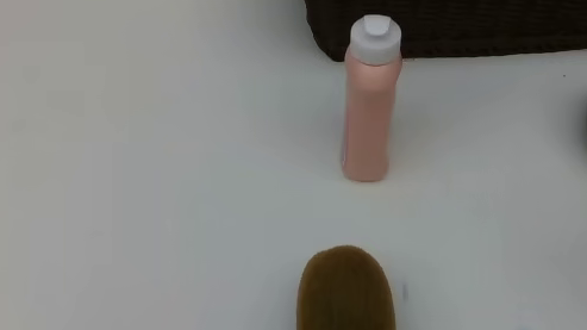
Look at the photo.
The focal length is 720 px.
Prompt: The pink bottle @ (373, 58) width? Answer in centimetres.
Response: 2.7

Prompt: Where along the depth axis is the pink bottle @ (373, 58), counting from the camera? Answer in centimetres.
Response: 38.7

